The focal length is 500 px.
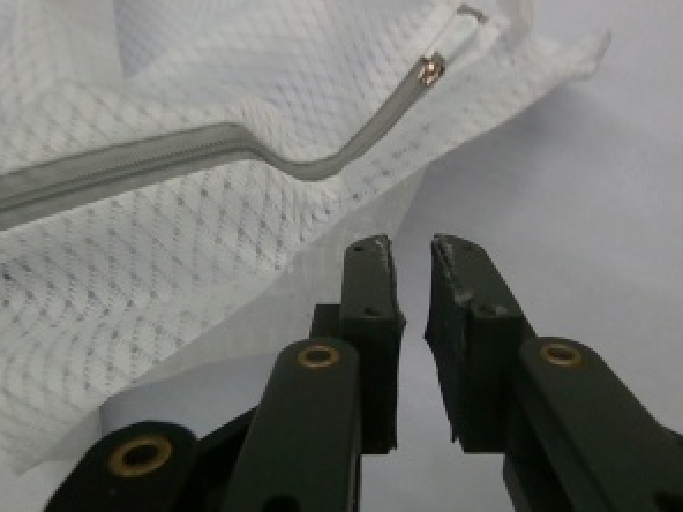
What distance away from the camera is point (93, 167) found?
178mm

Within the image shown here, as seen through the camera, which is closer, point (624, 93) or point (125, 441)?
point (125, 441)

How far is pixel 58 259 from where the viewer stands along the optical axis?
0.572 ft

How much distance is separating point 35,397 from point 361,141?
139 mm

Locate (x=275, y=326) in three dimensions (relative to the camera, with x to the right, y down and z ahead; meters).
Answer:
(-0.023, 0.025, 0.183)

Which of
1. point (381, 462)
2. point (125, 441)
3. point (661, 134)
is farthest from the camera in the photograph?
point (661, 134)

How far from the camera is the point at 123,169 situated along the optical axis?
17.9 cm

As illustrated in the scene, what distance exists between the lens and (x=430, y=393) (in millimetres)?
151

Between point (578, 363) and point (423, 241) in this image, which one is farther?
point (423, 241)

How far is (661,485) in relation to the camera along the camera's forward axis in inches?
1.86

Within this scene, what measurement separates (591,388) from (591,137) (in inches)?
5.79

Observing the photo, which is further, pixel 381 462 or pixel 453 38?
pixel 453 38

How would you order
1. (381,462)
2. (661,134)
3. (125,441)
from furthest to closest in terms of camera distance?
(661,134) > (381,462) > (125,441)

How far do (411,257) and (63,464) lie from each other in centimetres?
13.4

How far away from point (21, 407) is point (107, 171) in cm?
7.8

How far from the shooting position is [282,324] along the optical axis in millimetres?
183

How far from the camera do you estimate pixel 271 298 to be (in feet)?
0.61

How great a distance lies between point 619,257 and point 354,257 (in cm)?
10.6

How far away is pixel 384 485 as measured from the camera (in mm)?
141

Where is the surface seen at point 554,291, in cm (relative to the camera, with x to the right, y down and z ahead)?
(6.8, 1.1, 15.5)

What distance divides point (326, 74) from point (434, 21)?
0.162 feet

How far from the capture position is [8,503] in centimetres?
16.5

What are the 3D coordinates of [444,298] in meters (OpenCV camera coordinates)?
(0.018, 0.007, 0.086)
